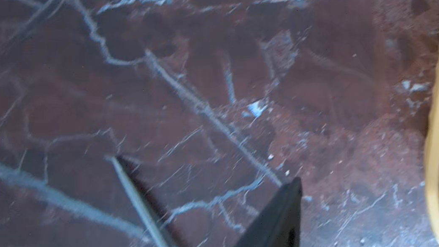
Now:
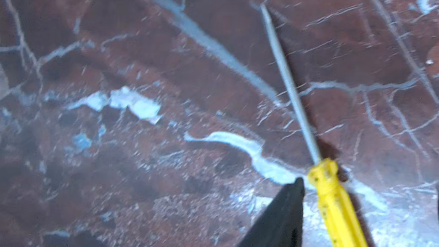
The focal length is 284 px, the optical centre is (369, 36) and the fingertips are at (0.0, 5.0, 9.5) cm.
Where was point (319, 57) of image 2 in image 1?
[175, 185]
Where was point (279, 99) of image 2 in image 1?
[146, 235]
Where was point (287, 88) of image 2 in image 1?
[146, 224]
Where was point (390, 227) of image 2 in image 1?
out of view
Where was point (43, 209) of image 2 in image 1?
out of view
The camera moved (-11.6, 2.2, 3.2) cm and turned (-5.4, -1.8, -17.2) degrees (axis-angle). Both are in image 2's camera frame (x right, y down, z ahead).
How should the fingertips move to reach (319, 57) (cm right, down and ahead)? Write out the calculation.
Same point in image 1: (175, 185)
Lens distortion: small
With the camera's turn undone = (175, 185) rotated by (5.4, 1.8, 17.2) degrees = (165, 92)
Shift in x = 165 − 319 = -154 px
Pixels from centre = 165 − 369 = -204 px
Depth = (focal length × move right − pixels from centre × move ahead) ÷ shift = (284 × (-11.6) − (-204) × 3.2) ÷ (-154) = (-3294.4 − (-652.8)) ÷ (-154) = -2641.6 ÷ (-154) = 17.2 cm
Right of the camera = (x − centre x) × depth ÷ focal length = (319 − 369) × 17.2 ÷ 284 = -3.0 cm
Down from the camera = (y − centre y) × depth ÷ focal length = (57 − 36) × 17.2 ÷ 284 = 1.3 cm
Offset = (right, down, depth) − fingertips = (-3.0, 1.3, 17.2) − (0.0, 5.0, 9.5) = (-3.0, -3.7, 7.7) cm
Between the fingers? no
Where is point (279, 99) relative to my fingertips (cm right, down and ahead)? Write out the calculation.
Same point in image 1: (146, 235)
Lens distortion: small
With the camera's turn undone = (146, 235) rotated by (5.4, 1.8, 17.2) degrees = (129, 127)
Shift in x = 129 − 279 = -150 px
Pixels from centre = 129 − 369 = -240 px
Depth = (focal length × move right − pixels from centre × move ahead) ÷ shift = (284 × (-11.6) − (-240) × 3.2) ÷ (-150) = (-3294.4 − (-768)) ÷ (-150) = -2526.4 ÷ (-150) = 16.8 cm
Right of the camera ≈ -5.4 cm
Down from the camera ≈ 3.5 cm
Offset = (right, down, depth) − fingertips = (-5.4, 3.5, 16.8) − (0.0, 5.0, 9.5) = (-5.4, -1.5, 7.3) cm
Between the fingers? no
